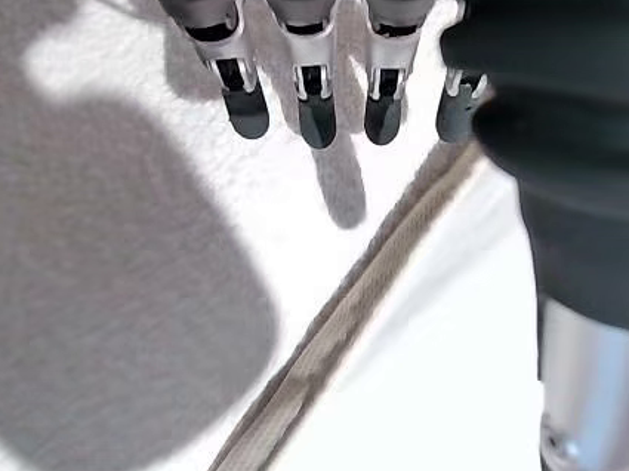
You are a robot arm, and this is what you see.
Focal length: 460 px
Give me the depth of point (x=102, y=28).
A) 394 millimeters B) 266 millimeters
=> B)
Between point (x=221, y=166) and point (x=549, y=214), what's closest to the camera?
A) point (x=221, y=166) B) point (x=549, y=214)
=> B)
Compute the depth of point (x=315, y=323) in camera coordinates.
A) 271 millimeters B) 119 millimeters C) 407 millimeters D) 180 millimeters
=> A)
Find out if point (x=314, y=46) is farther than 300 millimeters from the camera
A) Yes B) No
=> B)
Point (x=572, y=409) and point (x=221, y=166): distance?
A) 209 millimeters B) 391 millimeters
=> A)
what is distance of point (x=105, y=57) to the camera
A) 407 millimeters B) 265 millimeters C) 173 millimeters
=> B)
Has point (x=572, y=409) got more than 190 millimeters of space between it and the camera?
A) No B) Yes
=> A)
